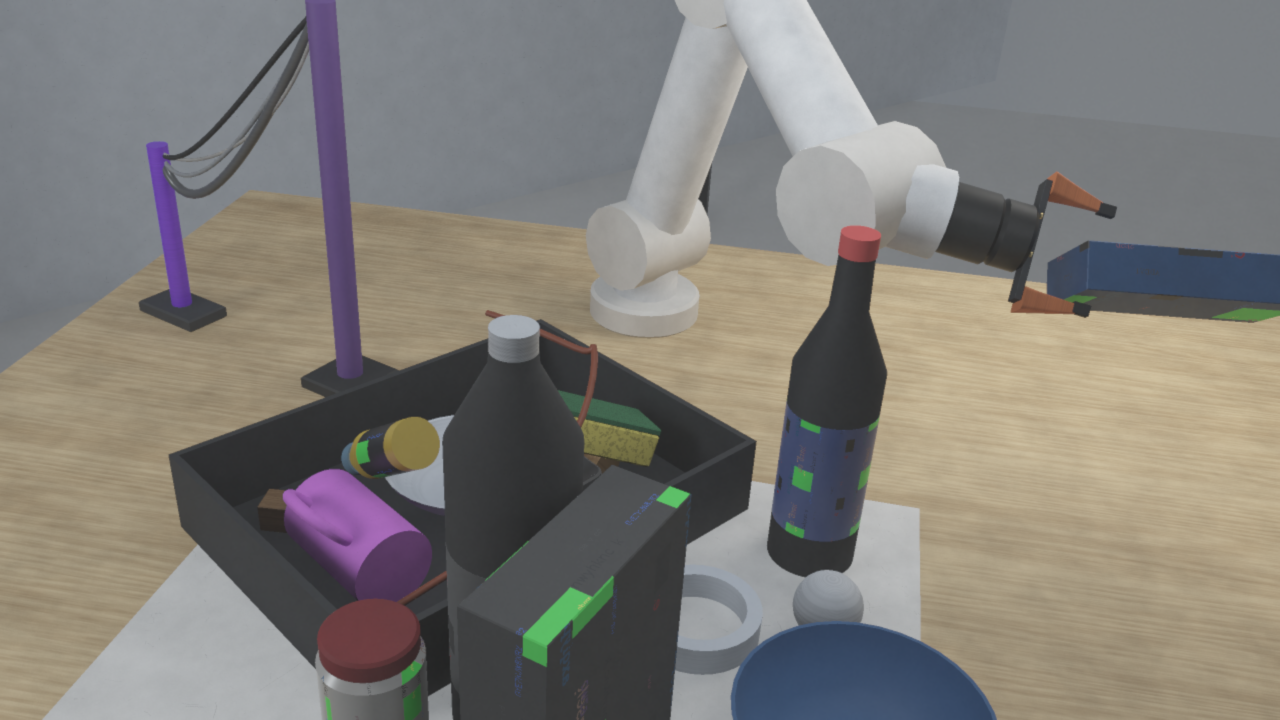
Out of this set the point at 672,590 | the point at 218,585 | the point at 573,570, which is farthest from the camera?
the point at 218,585

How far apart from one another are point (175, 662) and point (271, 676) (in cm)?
7.4

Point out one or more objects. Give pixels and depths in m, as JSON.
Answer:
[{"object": "jar", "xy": [372, 663], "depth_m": 0.643}, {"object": "bottle", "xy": [830, 422], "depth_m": 0.890}]

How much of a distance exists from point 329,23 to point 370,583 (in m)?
0.495

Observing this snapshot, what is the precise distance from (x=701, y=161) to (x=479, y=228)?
1.519 ft

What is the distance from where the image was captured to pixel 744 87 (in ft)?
14.320

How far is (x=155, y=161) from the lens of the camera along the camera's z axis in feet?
3.991

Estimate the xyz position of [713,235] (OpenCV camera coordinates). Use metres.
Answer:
(0.235, -0.399, 3.641)

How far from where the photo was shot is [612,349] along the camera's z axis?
4.269ft

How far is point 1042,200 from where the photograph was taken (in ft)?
3.121

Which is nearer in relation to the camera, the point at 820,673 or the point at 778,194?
the point at 820,673

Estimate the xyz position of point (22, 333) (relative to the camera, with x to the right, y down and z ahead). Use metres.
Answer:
(-1.546, -0.066, 2.846)

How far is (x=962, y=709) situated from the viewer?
80.2 cm

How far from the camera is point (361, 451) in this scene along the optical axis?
0.962 meters

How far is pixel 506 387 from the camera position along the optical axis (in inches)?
26.30

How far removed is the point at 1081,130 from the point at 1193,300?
4.319 meters

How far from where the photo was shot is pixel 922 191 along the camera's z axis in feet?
3.030

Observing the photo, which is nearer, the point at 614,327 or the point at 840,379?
the point at 840,379
